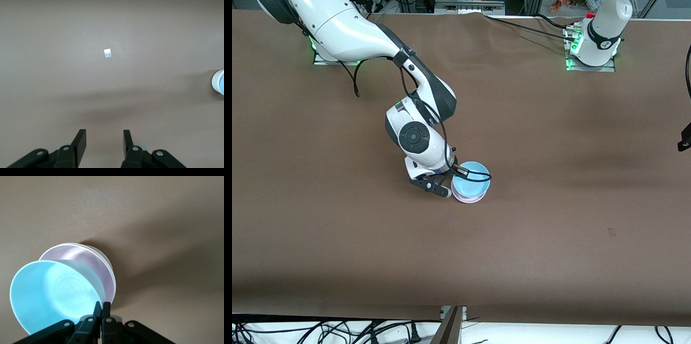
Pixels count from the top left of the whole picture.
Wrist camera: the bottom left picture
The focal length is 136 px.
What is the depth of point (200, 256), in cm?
19.9
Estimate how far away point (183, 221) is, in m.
0.189
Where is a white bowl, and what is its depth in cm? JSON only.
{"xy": [101, 254], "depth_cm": 21.8}
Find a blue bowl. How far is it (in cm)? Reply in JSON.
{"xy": [55, 295], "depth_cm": 19.2}
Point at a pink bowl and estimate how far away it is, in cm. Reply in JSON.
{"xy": [91, 260], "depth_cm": 22.3}
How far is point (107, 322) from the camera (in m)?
0.113
